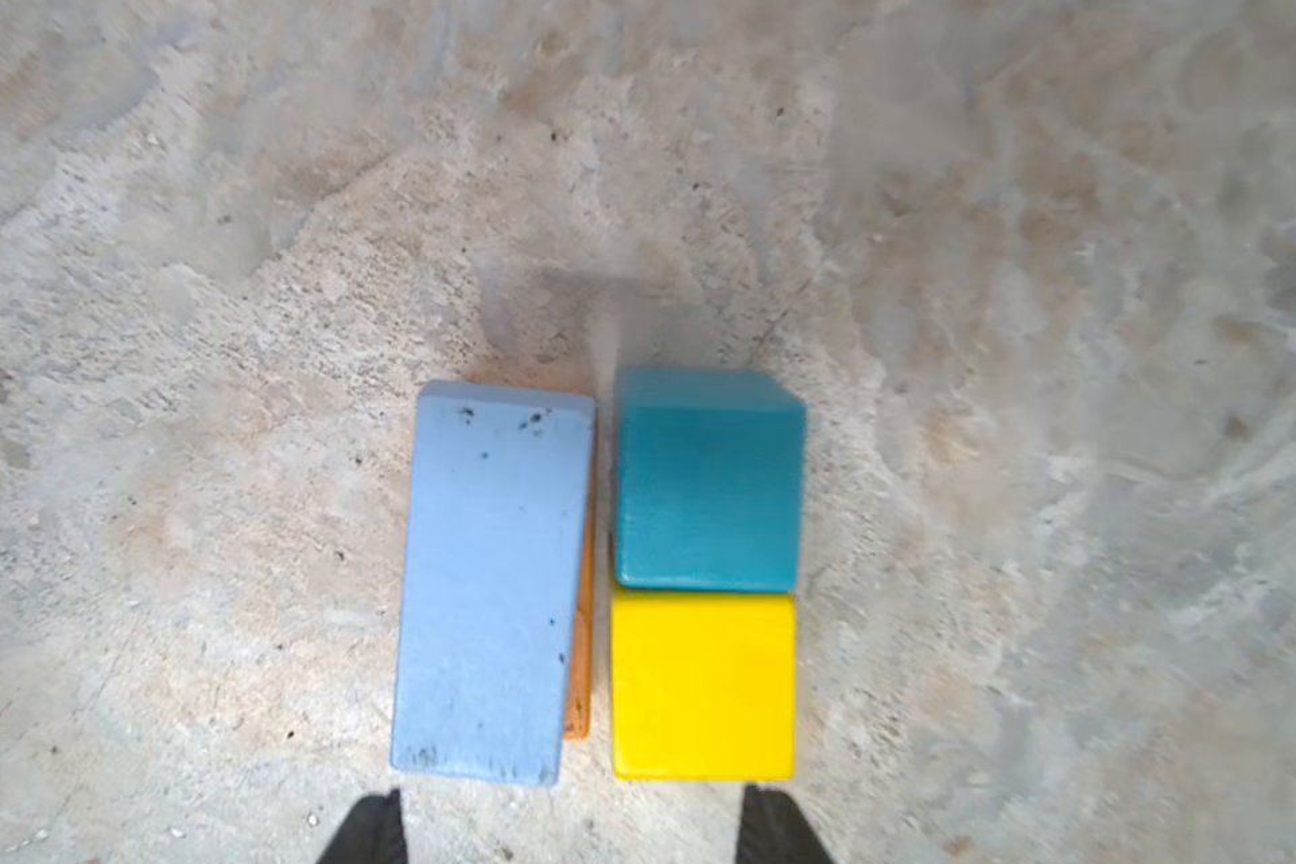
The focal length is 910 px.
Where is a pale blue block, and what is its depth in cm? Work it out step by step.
Location: (501, 444)
Opposite edges: (472, 776), (509, 390)
Apparent size = √((509 - 472)² + (776 - 390)²) = 388 px
True size ≈ 6.1 cm
Depth = focal length · true size / apparent size = 910 · 6.1 / 388 = 14.3 cm
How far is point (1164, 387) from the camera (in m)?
0.173
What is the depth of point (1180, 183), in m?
0.169
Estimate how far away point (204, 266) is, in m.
0.173
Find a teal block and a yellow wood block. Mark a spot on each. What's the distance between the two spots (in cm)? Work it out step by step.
Teal block: pixel (709, 438), depth ≈ 14.6 cm
Yellow wood block: pixel (699, 646), depth ≈ 15.0 cm
Difference in the image plane ≈ 3.2 cm
Depth difference = 15.0 - 14.6 = 0.4 cm
Distance = √(difference in the image plane² + depth difference²) = √(3.2² + 0.4²) = 3.2 cm
